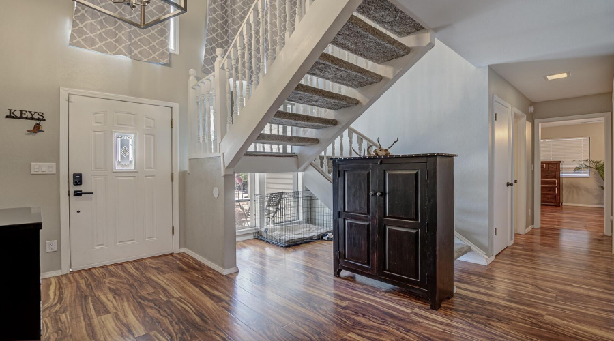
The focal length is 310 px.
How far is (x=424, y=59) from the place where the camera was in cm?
412

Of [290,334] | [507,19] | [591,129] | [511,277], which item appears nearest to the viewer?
[290,334]

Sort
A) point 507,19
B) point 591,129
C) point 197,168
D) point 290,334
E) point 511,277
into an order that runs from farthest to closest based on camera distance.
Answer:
point 591,129
point 197,168
point 511,277
point 507,19
point 290,334

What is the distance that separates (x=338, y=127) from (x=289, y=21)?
4.28 ft

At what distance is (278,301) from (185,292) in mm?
861

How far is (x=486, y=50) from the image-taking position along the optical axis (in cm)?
319

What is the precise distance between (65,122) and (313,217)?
3.79m

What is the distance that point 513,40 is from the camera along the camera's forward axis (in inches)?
116

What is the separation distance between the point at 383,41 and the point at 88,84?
3.12 meters

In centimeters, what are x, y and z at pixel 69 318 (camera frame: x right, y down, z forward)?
(-175, 109, 227)

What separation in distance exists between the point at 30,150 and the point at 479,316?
428 cm

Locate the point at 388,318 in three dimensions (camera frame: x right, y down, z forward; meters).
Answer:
(0.59, 1.08, 2.25)

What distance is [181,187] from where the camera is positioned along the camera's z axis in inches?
160

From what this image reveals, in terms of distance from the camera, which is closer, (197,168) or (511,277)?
(511,277)

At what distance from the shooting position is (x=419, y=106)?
4.21 meters

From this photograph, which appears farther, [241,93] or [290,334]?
[241,93]

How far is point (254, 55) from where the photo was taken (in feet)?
9.18

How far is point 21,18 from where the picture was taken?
117 inches

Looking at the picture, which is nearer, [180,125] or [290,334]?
[290,334]

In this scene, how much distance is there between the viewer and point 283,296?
2.64 metres

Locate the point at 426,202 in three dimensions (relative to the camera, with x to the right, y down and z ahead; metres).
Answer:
(0.93, 0.25, 2.42)

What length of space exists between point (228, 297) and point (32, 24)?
10.7 ft

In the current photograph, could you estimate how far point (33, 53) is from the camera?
9.98 ft
